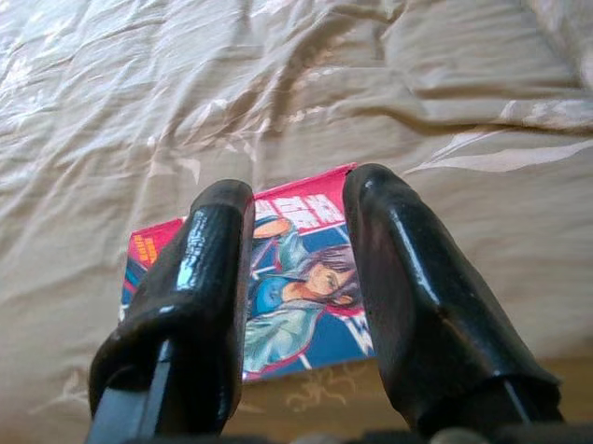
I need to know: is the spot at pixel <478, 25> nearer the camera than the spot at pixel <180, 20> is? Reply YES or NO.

YES

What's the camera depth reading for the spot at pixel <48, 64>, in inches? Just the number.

21.6

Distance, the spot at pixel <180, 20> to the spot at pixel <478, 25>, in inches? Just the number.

14.6

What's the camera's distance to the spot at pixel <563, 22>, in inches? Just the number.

10.3

